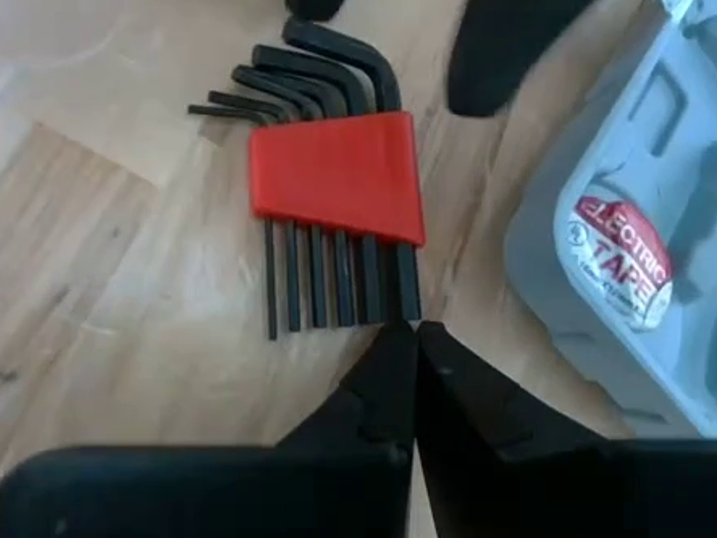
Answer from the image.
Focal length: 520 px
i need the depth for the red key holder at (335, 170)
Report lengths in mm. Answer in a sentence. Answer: The z-distance from the camera to the red key holder at (335, 170) is 97 mm.
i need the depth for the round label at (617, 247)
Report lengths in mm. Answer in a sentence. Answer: The z-distance from the camera to the round label at (617, 247) is 117 mm.
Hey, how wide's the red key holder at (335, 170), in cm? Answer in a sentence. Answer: Side to side, the width of the red key holder at (335, 170) is about 2.0 cm.
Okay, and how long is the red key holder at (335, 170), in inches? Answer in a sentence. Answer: Taking its longest dimension, the red key holder at (335, 170) measures about 1.3 in.
